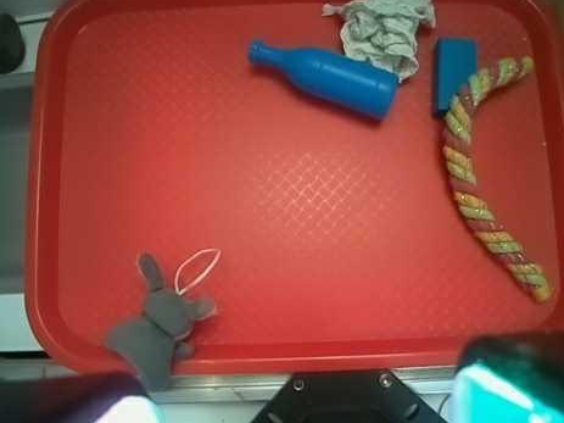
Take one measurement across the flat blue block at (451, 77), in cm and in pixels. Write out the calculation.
True size ~ 2.5 cm
Opposite edges: (434, 77), (468, 77)
Apparent size = 468 - 434 = 34 px
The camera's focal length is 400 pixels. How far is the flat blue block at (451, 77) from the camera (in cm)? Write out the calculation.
Depth = focal length * true size / apparent size = 400 * 2.5 / 34 = 29.4 cm
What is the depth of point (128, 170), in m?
0.295
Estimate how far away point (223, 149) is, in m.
0.295
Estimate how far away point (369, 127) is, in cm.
29.5
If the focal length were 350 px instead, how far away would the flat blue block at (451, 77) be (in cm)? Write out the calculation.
Depth = focal length * true size / apparent size = 350 * 2.5 / 34 = 25.7 cm
